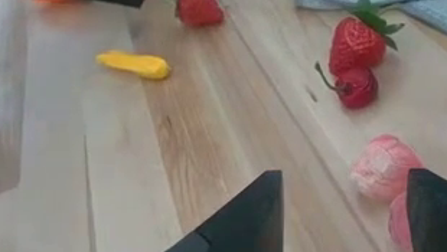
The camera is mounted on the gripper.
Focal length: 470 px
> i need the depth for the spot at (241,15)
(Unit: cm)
That's 35.6 centimeters.
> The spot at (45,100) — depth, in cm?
About 36.5 centimeters from the camera.
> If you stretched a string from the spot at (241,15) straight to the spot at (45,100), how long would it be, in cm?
Around 15.6 centimeters.
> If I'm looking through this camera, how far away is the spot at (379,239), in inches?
7.8 inches, roughly.
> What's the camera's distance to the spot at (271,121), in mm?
Roughly 269 millimeters from the viewpoint.
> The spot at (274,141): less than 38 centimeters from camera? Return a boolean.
true
